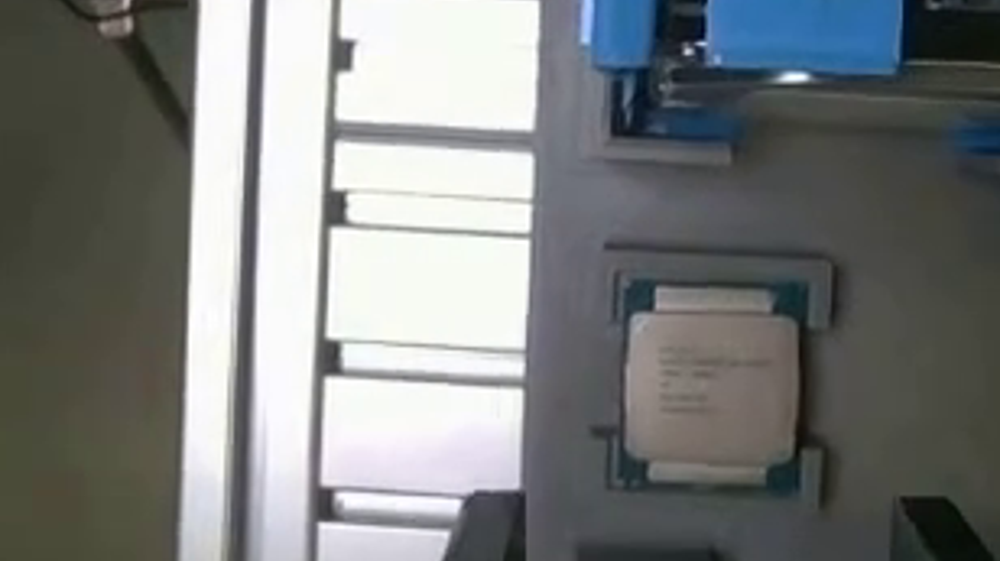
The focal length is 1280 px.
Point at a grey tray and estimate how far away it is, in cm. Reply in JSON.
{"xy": [998, 355], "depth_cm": 32.4}
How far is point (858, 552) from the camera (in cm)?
32.8
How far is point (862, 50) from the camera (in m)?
0.169
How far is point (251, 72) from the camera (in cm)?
33.4
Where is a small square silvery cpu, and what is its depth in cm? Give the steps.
Position in the image: (709, 381)
Endpoints: (625, 393), (800, 393)
Apparent size = 800 − 625 = 175 px
Real size ≈ 4.3 cm
Depth = focal length × real size / apparent size = 1280 × 4.3 / 175 = 31.5 cm
